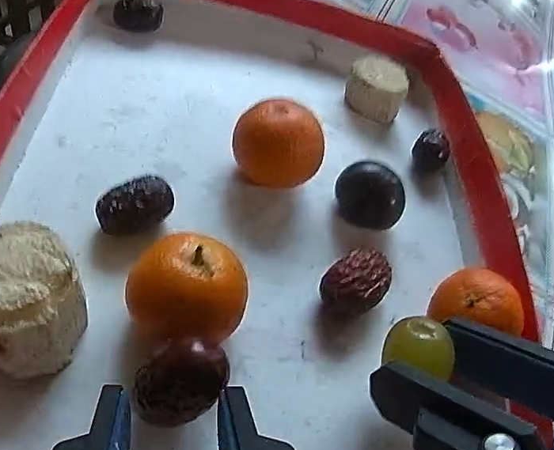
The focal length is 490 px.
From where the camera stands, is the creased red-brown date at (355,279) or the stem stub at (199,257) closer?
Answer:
The stem stub is nearer the lens.
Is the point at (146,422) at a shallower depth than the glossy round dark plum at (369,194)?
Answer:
yes
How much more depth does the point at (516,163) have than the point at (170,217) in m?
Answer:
The point at (516,163) is 0.093 meters farther back.
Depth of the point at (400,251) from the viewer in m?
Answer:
It's about 0.198 meters away.
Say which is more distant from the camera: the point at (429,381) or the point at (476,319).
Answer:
I think the point at (476,319).
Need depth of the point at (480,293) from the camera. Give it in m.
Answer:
I'd say 0.155 meters.
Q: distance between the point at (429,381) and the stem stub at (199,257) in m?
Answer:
About 0.070 meters, straight-line.
